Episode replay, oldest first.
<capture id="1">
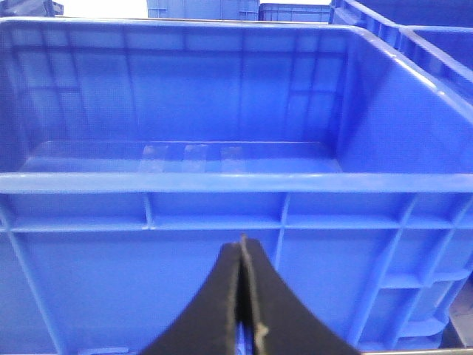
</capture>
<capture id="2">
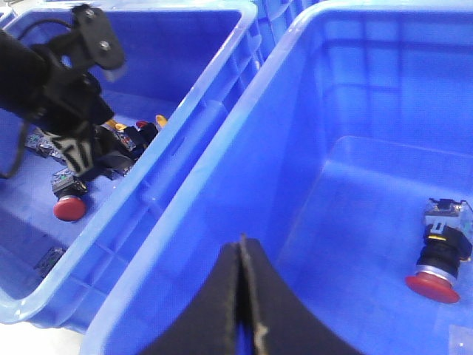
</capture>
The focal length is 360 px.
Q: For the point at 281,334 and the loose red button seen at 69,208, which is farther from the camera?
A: The loose red button seen at 69,208
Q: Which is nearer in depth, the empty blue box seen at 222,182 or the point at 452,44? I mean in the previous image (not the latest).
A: The empty blue box seen at 222,182
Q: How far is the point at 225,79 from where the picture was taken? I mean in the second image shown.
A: 12.1 in
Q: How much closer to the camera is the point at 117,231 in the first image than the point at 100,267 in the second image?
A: 2.7 in
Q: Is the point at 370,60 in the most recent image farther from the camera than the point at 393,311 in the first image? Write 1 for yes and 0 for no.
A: 1
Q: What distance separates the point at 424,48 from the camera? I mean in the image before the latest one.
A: 14.6 in
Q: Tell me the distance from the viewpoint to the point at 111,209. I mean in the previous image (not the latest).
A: 7.1 in
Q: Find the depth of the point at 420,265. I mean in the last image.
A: 11.0 in
